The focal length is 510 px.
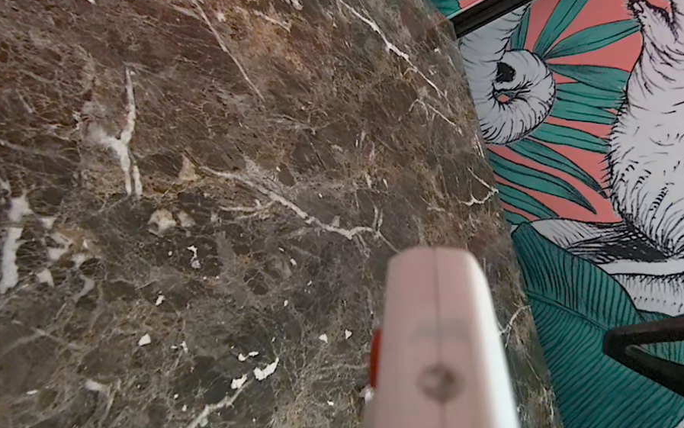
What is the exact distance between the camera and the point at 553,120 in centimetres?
83.0

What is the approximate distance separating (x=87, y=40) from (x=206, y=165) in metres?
0.088

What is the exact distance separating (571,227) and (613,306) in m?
0.132

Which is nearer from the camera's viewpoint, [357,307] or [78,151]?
[78,151]

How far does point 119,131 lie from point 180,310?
0.094 meters

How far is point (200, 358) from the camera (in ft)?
0.973

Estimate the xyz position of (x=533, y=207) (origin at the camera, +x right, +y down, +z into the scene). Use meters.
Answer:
(0.331, -0.011, 0.844)

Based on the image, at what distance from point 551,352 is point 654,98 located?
417mm

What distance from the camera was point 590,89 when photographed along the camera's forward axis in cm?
79.6

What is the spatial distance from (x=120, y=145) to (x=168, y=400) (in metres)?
0.125

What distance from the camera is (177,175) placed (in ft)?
1.043

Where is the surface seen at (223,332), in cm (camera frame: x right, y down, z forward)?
(-6.4, 6.1, 31.2)

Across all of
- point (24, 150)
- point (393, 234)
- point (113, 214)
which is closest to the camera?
point (24, 150)

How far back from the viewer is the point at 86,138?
280 millimetres

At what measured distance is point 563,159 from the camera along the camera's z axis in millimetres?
817

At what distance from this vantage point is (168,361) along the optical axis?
0.282 meters

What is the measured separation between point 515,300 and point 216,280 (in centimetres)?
51.9

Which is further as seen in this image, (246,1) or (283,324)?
(246,1)

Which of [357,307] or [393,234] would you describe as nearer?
[357,307]

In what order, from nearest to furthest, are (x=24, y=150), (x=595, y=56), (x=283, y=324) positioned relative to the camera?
(x=24, y=150) < (x=283, y=324) < (x=595, y=56)

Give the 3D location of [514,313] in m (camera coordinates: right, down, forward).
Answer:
(0.245, 0.130, 0.705)

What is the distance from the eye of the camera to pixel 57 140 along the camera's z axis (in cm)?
26.9

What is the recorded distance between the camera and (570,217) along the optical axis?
0.805 metres
